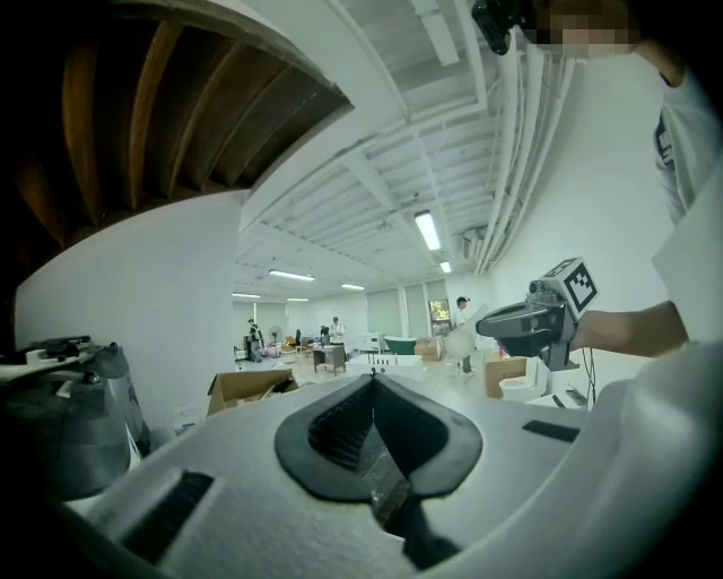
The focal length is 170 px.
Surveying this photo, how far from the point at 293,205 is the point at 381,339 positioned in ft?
15.966

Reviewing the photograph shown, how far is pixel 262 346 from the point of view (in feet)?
16.922

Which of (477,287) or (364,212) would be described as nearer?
(364,212)

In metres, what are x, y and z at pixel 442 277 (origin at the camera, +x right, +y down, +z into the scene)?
(2.317, -0.338, 4.973)

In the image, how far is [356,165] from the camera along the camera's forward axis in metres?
1.216

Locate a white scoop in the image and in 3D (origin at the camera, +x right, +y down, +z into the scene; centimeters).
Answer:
[461, 340], at (14.4, 7.9, 23.5)

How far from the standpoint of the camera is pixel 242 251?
2.811 meters

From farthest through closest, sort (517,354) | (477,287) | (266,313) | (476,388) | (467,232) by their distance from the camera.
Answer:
1. (266,313)
2. (477,287)
3. (467,232)
4. (476,388)
5. (517,354)

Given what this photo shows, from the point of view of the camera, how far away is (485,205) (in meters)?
1.982

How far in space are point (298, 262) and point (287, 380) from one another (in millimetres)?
2990

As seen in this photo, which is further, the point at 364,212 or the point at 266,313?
the point at 266,313

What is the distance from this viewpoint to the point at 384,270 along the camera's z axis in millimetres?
4766

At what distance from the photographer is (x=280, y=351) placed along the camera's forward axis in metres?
5.223

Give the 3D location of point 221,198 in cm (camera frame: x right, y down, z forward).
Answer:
(-130.7, -81.8, 117.0)

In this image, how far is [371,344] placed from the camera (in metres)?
5.663

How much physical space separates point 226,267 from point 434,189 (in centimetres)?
206.6

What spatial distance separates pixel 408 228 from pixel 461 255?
244.5 centimetres

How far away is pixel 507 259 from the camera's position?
9.456 feet
